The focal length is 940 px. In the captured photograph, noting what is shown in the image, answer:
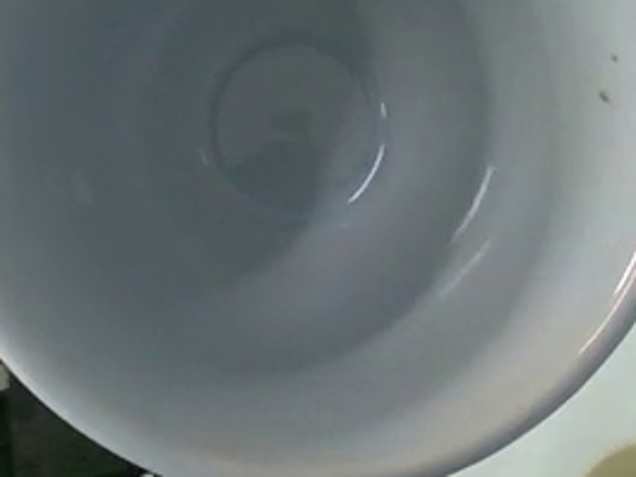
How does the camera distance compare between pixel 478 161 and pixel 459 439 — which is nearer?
pixel 459 439

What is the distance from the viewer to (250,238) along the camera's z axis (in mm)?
135

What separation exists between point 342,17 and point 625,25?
4.0 centimetres

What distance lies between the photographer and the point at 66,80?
119 millimetres

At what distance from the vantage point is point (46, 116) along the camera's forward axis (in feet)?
0.384

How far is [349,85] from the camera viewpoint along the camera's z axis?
13.7 centimetres

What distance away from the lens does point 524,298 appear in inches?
4.46

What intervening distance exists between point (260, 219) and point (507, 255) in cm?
3.7

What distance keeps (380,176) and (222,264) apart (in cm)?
2.6

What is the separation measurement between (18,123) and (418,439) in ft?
0.196

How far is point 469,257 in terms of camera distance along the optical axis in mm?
123

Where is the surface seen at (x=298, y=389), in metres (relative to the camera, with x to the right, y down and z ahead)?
(-0.002, 0.019, 0.115)

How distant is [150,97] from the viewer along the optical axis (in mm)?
132

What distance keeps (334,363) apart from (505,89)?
4.2 cm

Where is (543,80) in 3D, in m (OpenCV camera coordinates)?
(0.028, -0.020, 0.121)

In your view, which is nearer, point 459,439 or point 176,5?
point 459,439

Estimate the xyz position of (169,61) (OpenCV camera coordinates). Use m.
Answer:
(-0.020, -0.024, 0.132)

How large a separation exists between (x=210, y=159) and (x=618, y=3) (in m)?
0.059

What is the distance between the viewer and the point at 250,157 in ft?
0.451

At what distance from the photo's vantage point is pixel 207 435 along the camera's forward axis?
10.7 centimetres
